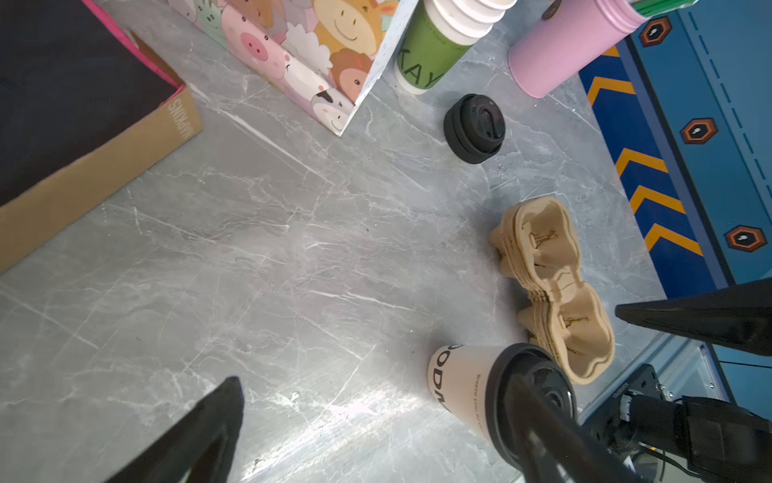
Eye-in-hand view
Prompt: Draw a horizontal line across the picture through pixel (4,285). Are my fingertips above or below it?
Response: below

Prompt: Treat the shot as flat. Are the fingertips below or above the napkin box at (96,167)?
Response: below

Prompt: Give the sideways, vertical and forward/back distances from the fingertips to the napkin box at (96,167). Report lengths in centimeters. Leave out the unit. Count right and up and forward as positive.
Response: [-20.3, 4.2, 13.3]

